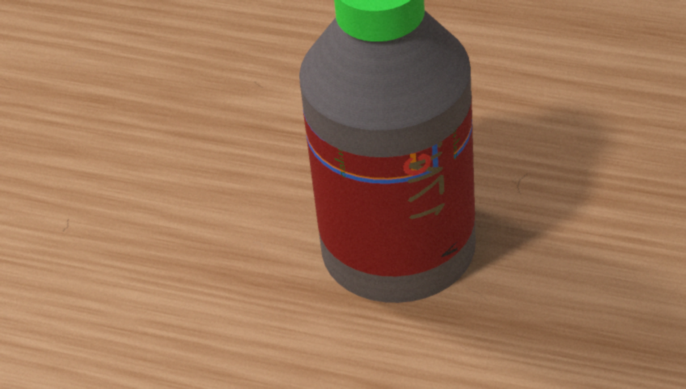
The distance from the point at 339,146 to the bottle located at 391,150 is 0.019 meters.
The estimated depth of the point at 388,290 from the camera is 0.610 meters.
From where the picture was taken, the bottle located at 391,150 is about 0.558 meters away.
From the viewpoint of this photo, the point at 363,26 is 0.539 meters away.
